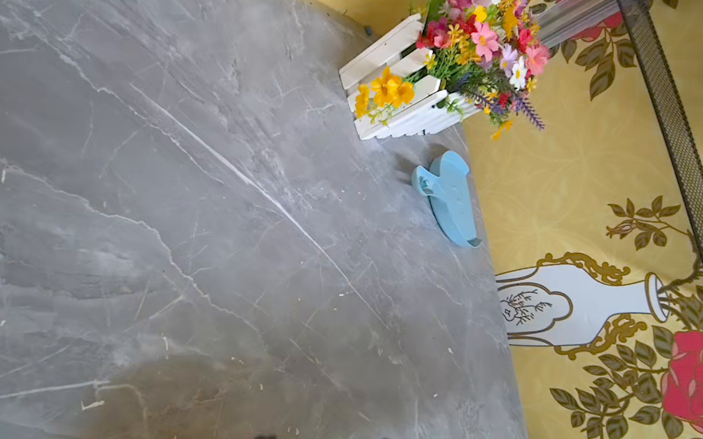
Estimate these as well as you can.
Of point <222, 358> and point <611, 224>, the one sitting further away is point <611, 224>.
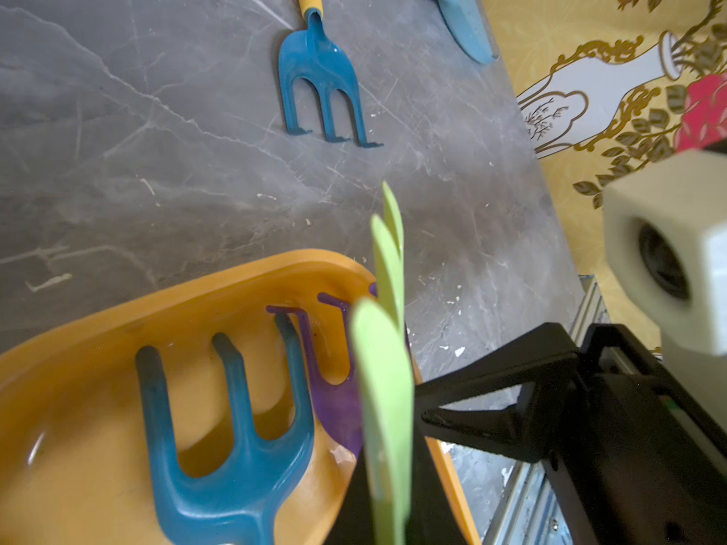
Of point <644, 132> and point <495, 492>, the one sitting further away is point <644, 132>.
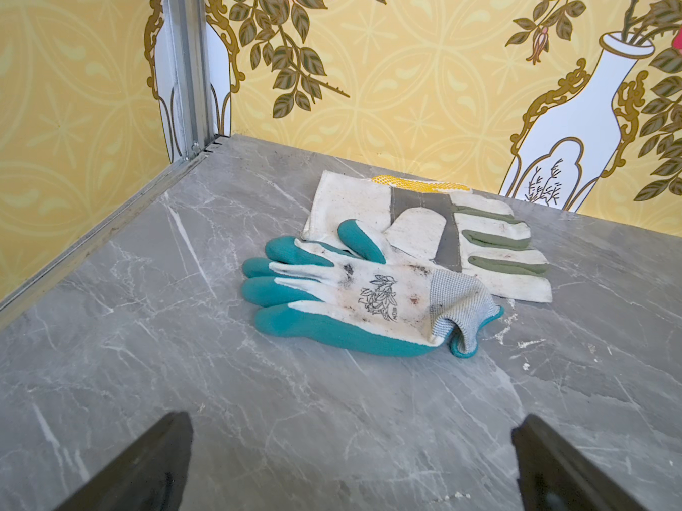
Of point <501, 389> and point <198, 141>, the one sitting further away is point <198, 141>.
